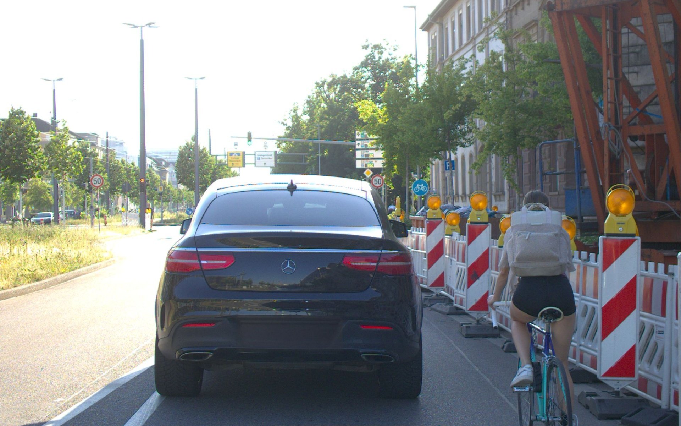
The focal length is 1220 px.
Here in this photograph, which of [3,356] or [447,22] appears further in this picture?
[447,22]

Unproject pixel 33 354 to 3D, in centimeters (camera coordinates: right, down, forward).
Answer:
(-299, 142, 1194)

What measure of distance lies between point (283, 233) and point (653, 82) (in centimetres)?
937

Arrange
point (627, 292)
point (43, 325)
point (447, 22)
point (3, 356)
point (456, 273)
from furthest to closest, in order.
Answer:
point (447, 22)
point (456, 273)
point (43, 325)
point (3, 356)
point (627, 292)

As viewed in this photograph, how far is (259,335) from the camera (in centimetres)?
824

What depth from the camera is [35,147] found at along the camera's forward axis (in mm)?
48948

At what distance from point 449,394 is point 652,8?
5.80 m

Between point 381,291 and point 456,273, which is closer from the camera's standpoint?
point 381,291

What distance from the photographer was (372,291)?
8352mm

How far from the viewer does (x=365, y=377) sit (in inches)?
362

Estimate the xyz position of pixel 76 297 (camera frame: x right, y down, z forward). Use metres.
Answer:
(-4.16, 1.40, 19.28)

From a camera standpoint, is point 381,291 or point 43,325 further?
point 43,325

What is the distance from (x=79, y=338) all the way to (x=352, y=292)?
5.91 meters

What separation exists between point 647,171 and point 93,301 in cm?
859

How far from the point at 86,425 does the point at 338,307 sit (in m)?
1.90

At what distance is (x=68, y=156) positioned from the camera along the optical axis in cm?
5939

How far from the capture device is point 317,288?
8302 millimetres

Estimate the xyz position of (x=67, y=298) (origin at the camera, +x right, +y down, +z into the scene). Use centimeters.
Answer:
(-428, 140, 1923)

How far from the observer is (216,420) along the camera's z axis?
8.51 metres

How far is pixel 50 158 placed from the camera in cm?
4998

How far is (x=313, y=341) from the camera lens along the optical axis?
8344 millimetres

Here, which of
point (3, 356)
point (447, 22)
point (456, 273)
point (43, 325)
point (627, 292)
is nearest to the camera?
point (627, 292)

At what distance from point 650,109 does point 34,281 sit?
1104cm
